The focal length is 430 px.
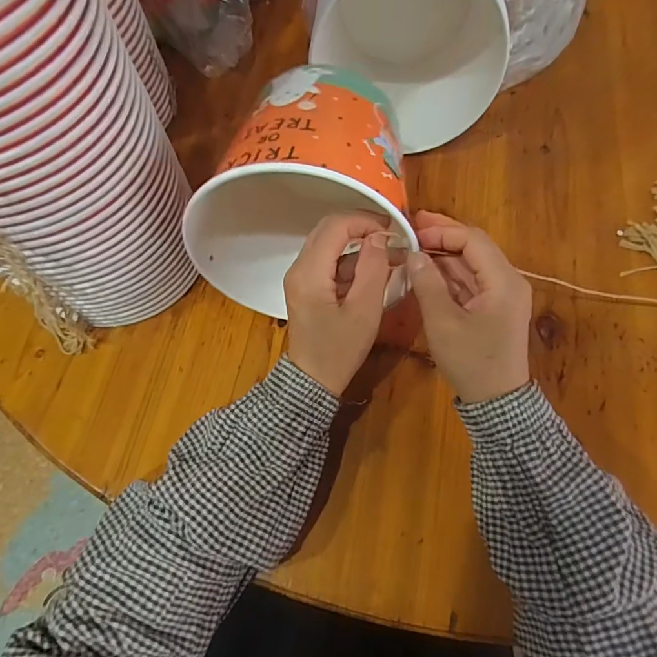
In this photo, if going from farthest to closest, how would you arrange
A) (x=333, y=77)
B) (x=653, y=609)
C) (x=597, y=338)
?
(x=597, y=338) > (x=333, y=77) > (x=653, y=609)

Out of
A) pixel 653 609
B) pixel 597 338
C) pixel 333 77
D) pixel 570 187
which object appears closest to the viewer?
pixel 653 609

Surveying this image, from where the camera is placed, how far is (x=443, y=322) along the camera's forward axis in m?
0.265

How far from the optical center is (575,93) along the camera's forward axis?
0.473 meters

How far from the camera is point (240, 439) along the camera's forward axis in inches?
10.92

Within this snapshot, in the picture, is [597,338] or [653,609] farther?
[597,338]

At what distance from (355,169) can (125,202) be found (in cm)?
18.2

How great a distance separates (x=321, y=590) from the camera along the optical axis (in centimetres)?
30.1

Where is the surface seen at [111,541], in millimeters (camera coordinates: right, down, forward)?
(-133, 130, 265)

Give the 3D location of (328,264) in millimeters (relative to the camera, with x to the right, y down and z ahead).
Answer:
(0, -39, 266)

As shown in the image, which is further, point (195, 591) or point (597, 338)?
point (597, 338)

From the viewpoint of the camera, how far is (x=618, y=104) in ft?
1.517

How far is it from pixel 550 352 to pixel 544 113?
27.7 centimetres

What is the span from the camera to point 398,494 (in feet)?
1.061

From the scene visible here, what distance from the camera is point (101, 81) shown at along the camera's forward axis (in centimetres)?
27.6

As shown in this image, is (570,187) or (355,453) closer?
(355,453)

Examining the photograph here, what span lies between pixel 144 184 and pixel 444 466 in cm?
31.5

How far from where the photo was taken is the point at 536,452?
25.1 cm

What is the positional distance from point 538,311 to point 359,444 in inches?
7.61

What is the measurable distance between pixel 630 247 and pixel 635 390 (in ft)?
0.446

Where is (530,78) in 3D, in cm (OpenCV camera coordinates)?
(22.5, -27.8, 48.1)

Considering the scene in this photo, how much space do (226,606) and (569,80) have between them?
1.965ft

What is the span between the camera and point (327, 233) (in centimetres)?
26.3
